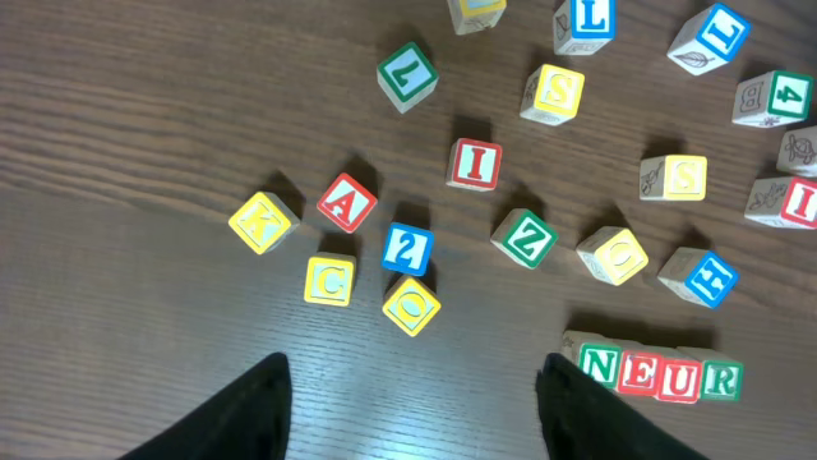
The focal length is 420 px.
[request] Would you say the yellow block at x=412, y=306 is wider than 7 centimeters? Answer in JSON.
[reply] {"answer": false}
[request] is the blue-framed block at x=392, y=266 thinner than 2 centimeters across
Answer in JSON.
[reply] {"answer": false}
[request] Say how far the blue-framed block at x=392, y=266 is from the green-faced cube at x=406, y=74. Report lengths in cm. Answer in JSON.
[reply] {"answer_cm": 12.5}
